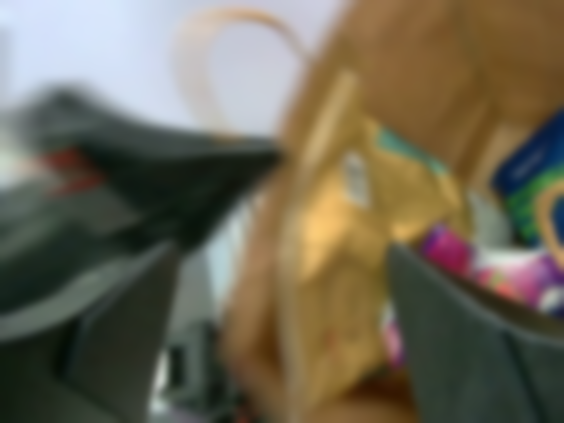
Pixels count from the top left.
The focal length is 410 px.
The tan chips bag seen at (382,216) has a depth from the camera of 301 millimetres.
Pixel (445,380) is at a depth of 95 millimetres.
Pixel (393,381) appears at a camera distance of 286 millimetres.
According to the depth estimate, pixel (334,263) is 272 millimetres from the camera.
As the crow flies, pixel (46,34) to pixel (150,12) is 103 millimetres.
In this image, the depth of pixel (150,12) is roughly 409 millimetres.
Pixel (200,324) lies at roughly 435 millimetres from the camera.
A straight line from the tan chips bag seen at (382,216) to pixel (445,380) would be 212 millimetres long.
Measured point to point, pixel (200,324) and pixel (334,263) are 220 millimetres apart.
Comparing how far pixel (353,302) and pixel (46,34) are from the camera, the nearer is pixel (353,302).
